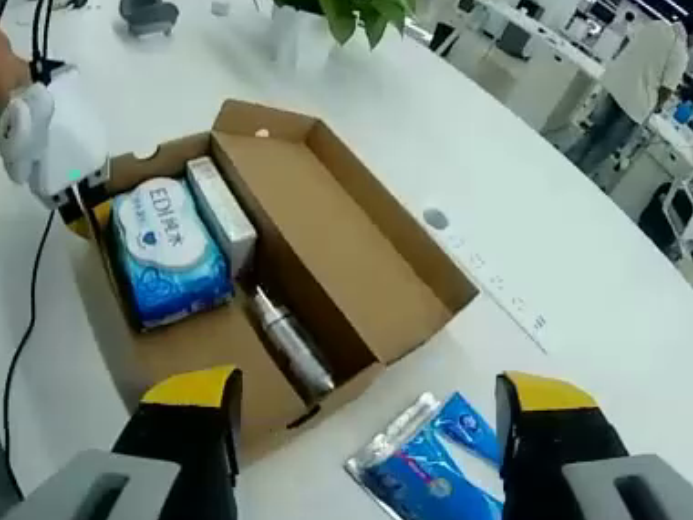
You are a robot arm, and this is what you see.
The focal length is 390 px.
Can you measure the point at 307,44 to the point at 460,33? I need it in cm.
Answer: About 369.8 cm, straight-line.
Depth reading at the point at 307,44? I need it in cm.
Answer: 65.4 cm from the camera.
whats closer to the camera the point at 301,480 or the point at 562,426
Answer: The point at 562,426.
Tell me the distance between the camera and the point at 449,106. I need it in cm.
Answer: 80.7 cm.
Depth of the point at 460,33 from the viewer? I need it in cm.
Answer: 348.3 cm.
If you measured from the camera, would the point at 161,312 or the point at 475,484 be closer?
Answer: The point at 475,484 is closer to the camera.
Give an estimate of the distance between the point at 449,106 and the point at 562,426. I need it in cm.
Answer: approx 84.8 cm
